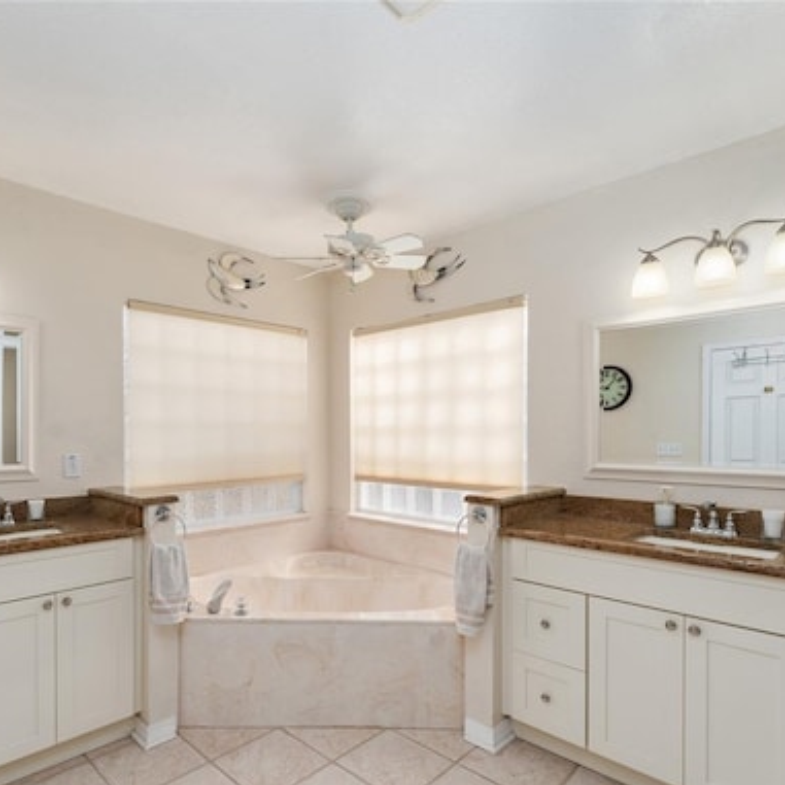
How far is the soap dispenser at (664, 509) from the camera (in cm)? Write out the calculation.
Endpoints: (664, 485), (664, 528)
True size ~ 18.3 cm
Size in pixels = 528 - 485 = 43 px
Focal length ~ 530 px
Distance from the camera = focal length * true size / size in pixels = 530 * 18.3 / 43 = 225.6 cm
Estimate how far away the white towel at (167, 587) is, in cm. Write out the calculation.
Endpoints: (169, 541), (169, 624)
True size ~ 35.9 cm
Size in pixels = 624 - 541 = 83 px
Distance from the camera = focal length * true size / size in pixels = 530 * 35.9 / 83 = 229.2 cm
